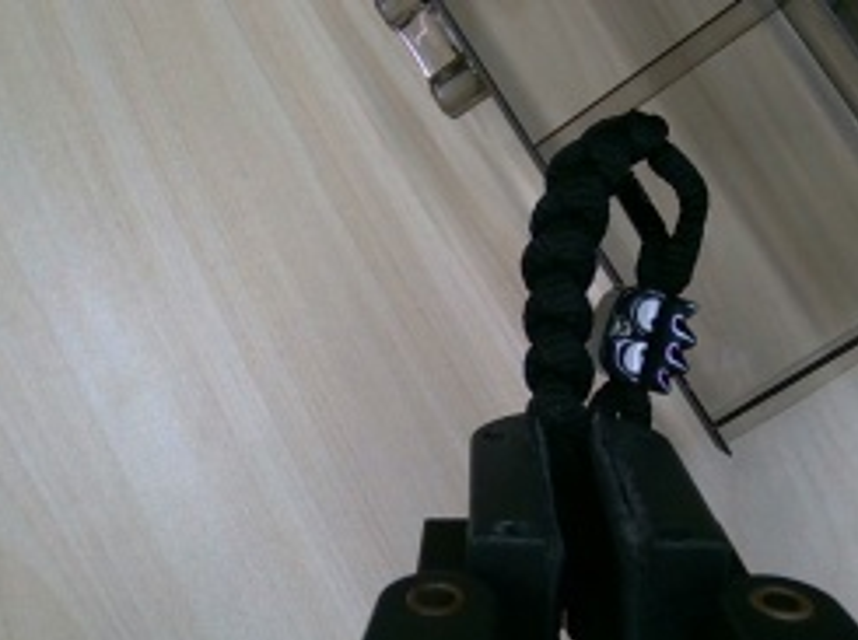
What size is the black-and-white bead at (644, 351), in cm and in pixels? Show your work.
Real size ≈ 1.1 cm
Edge pixels: (635, 386), (661, 295)
Apparent size = √((661 − 635)² + (386 − 295)²) = 95 px
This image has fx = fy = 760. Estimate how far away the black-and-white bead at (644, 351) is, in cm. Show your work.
Distance from the camera = focal length × real size / apparent size = 760 × 1.1 / 95 = 8.8 cm
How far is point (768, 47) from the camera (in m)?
0.202
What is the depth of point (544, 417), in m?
0.091
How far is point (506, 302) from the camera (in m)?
0.198
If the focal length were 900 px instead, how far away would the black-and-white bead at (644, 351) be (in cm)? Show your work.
Distance from the camera = focal length × real size / apparent size = 900 × 1.1 / 95 = 10.4 cm
